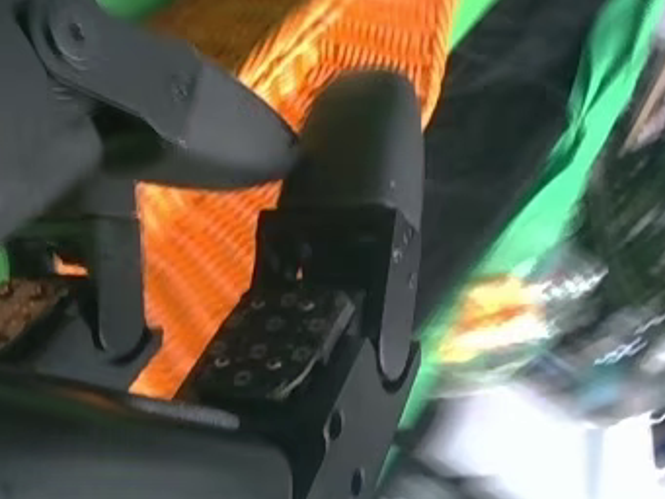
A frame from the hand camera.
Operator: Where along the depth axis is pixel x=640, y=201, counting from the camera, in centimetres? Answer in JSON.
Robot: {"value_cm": 467.9}
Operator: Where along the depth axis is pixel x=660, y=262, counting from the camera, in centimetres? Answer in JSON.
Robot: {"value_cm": 459.6}
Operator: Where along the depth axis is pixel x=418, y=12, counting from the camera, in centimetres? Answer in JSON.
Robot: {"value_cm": 46.5}
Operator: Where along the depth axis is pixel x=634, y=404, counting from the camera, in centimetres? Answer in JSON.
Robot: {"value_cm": 156.5}
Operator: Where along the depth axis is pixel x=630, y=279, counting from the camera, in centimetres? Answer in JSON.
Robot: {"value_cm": 449.2}
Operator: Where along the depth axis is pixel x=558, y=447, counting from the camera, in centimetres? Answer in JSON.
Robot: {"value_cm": 196.9}
